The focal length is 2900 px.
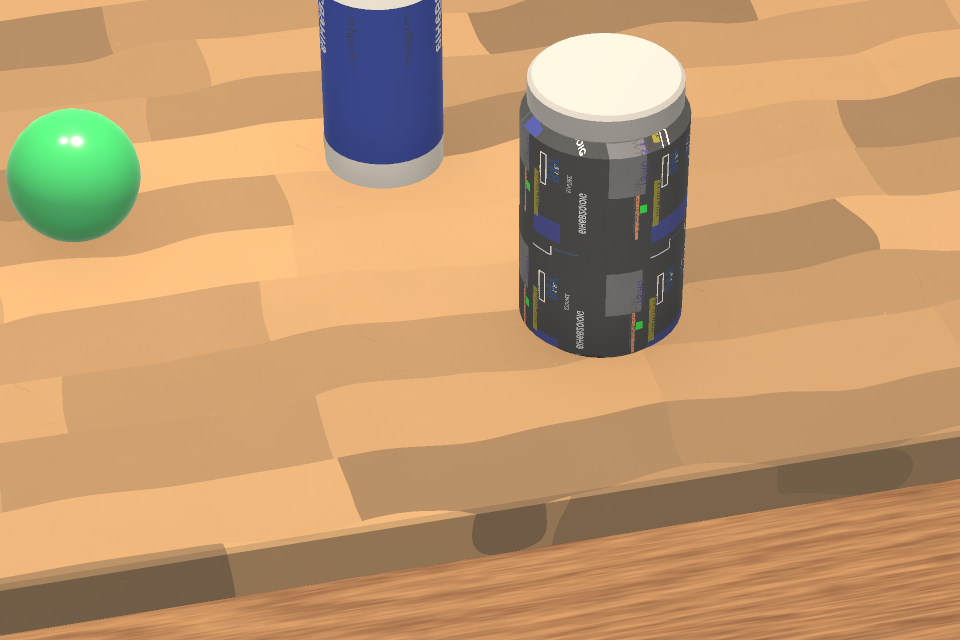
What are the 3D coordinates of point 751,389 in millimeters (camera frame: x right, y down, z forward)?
(126, 32, 1349)

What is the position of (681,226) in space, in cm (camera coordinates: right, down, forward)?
(9.3, -4.3, 134.2)

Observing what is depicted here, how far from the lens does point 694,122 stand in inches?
59.94

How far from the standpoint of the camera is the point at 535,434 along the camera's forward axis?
52.13 inches

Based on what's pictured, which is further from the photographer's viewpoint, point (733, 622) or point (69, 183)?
point (733, 622)

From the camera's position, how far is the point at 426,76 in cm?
144.7

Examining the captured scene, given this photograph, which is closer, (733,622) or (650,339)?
(650,339)

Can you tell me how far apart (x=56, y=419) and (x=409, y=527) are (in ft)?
0.585

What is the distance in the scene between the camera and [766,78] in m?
1.555

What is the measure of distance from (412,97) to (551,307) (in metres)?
0.157

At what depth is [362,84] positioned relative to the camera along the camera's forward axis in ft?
4.722

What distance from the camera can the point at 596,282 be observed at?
4.373ft

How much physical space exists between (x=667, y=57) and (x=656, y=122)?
4.3 centimetres

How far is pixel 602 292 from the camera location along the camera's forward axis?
1336 mm

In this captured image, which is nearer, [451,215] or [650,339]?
[650,339]

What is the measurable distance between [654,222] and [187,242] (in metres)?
0.255

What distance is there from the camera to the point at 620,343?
1.356m
